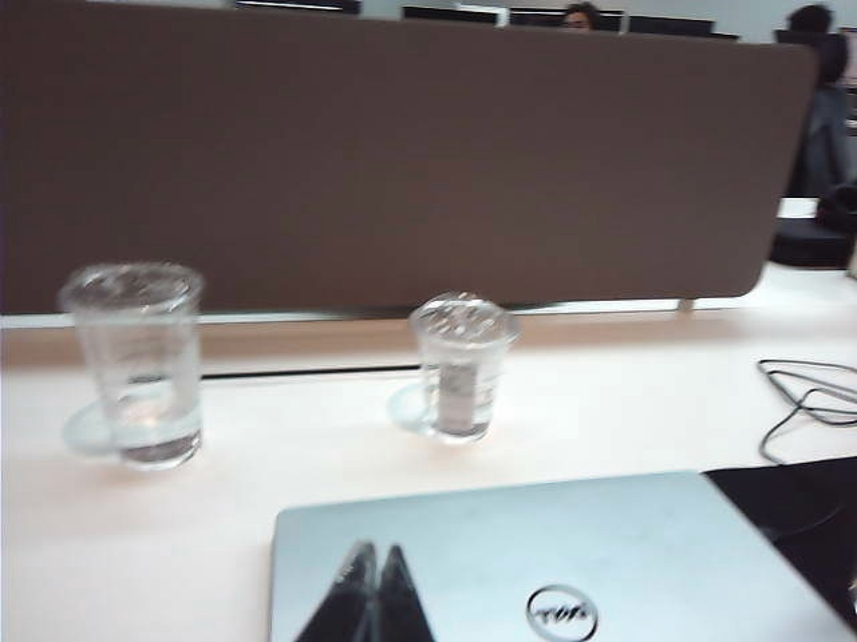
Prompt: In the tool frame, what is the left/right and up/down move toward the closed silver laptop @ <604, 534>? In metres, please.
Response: 0.119 metres right and 0.247 metres down

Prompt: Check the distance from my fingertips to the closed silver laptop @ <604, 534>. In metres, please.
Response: ~0.357 metres

